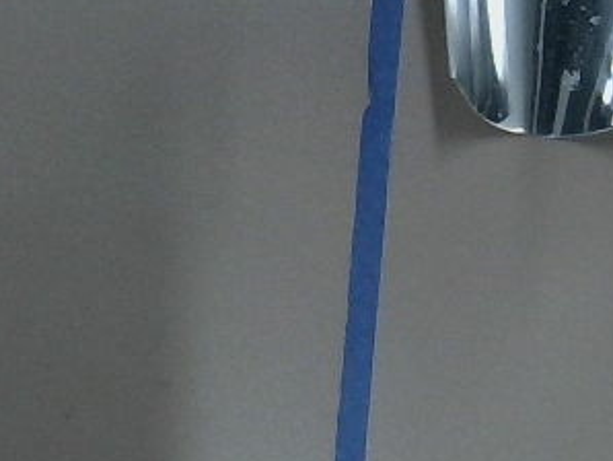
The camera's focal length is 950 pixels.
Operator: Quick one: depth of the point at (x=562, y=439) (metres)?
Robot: 0.307 metres
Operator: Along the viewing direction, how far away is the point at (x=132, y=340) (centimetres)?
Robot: 30.7 centimetres
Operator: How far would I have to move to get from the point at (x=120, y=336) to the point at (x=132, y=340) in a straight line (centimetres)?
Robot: 0.4 centimetres
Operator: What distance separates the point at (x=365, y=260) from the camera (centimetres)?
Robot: 30.6 centimetres
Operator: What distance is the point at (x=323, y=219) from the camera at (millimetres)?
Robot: 305 millimetres
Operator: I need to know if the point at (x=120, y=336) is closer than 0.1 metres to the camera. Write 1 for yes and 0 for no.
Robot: 0
